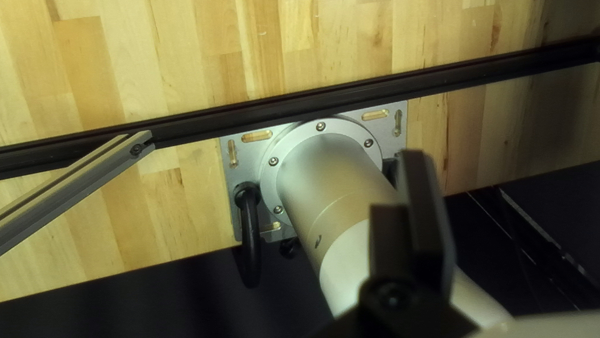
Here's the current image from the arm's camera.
Operator: How far apart are the point at [581, 335] and the point at [375, 300] in real space, point to point? [centimeters] Return JSON.
Robot: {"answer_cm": 3.5}
Operator: depth from camera for the point at [483, 20]
[centimeters] Return JSON.
Robot: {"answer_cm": 59.1}
Operator: What's the depth to the point at [308, 206]? [centimeters] Return JSON.
Robot: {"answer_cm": 48.8}
Operator: distance from the point at [483, 20] to the point at [211, 218]? [centimeters] Return JSON.
Robot: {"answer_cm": 32.6}
Operator: Measure how far the point at [308, 206] and the point at [143, 4] are from each other. [centimeters] Return JSON.
Robot: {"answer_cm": 20.5}
Operator: Please report the distance between the lens and the point at [143, 4]. [centimeters] Return JSON.
Robot: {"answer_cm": 50.1}
